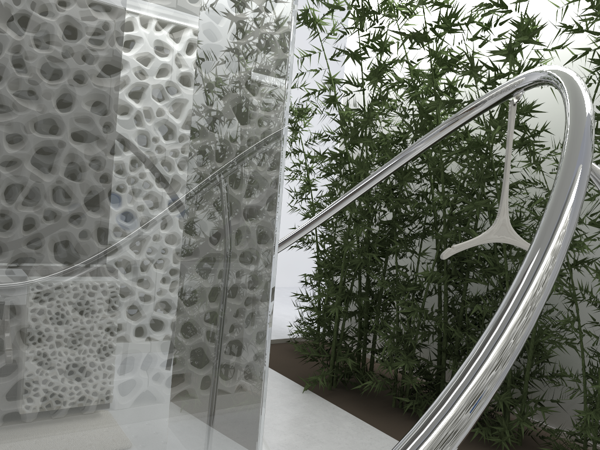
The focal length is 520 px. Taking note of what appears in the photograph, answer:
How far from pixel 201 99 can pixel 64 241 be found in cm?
54

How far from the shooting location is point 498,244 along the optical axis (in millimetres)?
3835

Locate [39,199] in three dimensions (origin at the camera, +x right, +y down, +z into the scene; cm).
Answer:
(-64, -6, 128)

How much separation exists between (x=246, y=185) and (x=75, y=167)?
0.49 m

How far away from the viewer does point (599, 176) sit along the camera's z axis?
1.05 m

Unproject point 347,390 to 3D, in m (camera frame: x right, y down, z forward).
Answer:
(0.41, 1.42, 4.46)

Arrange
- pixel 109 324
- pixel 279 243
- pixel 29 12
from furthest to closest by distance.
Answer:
pixel 279 243
pixel 109 324
pixel 29 12

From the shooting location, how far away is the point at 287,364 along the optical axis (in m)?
5.08

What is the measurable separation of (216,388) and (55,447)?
17.8 inches

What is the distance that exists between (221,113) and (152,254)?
46 centimetres

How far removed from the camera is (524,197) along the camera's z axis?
3.75 m

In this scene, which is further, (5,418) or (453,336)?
(453,336)

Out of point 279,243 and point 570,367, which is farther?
point 570,367

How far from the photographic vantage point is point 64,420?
1.34 meters

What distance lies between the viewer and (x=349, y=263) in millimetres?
4642

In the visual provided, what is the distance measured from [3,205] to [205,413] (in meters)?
0.81

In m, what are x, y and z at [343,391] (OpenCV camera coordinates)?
(0.37, 1.42, 4.42)

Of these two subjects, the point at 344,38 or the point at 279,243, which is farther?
the point at 344,38

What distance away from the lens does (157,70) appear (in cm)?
142

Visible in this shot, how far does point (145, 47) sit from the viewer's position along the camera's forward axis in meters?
1.39

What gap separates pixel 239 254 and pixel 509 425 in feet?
9.00

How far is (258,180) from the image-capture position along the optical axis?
5.31 ft

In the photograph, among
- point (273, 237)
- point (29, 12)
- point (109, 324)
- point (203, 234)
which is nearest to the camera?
point (29, 12)
